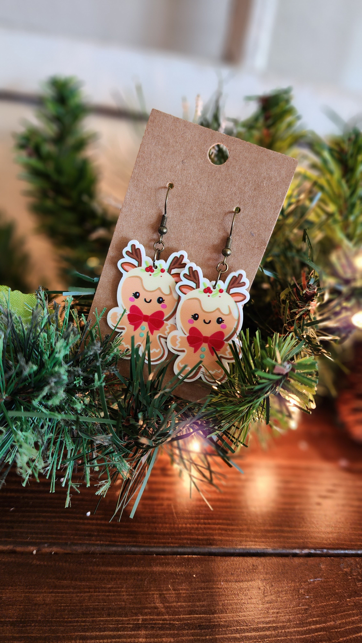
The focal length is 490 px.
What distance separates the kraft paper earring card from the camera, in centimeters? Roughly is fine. 17
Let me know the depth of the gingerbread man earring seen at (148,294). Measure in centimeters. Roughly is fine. 17
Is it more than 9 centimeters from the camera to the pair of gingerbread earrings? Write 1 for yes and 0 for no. 1
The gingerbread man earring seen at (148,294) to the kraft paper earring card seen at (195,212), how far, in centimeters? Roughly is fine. 3
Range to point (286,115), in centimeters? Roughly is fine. 22
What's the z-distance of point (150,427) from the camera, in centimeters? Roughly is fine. 15
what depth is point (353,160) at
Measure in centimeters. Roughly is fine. 21
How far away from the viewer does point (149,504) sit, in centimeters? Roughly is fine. 17
